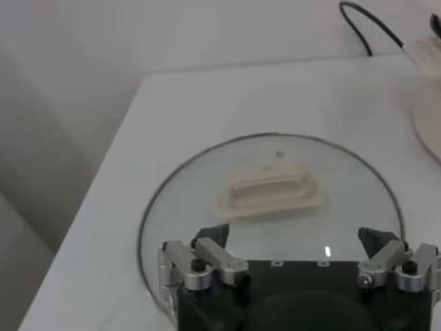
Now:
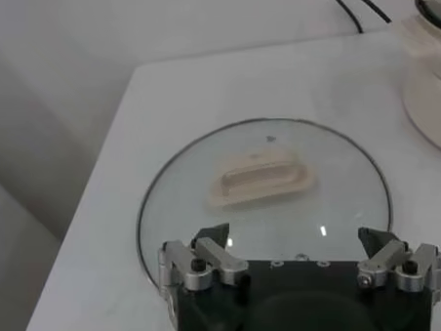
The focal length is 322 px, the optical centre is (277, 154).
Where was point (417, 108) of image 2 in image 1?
[428, 130]
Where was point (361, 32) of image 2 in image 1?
[370, 55]
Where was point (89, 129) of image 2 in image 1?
[93, 137]
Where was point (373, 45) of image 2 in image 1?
[383, 67]
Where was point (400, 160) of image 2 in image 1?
[411, 181]
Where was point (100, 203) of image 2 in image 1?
[102, 210]
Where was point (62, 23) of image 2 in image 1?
[78, 31]
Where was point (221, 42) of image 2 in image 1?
[233, 58]
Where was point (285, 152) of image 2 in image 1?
[296, 166]
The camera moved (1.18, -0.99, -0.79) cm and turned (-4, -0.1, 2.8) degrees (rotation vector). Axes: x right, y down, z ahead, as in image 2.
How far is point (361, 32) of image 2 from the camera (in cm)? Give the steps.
In image 1: (370, 55)
Lens distortion: small
Corrected for the turn = (370, 55) rotated by (4, 0.1, -2.8) degrees = (367, 25)
Disparity in y = 25 - 32 = -7 px, too small to triangulate
Depth: about 65.4 cm
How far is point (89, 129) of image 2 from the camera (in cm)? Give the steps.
In image 1: (93, 137)
Lens distortion: small
Corrected for the turn = (93, 137) rotated by (4, 0.1, -2.8) degrees = (92, 123)
Disparity in y = 123 - 129 = -6 px, too small to triangulate
Depth: about 69.1 cm
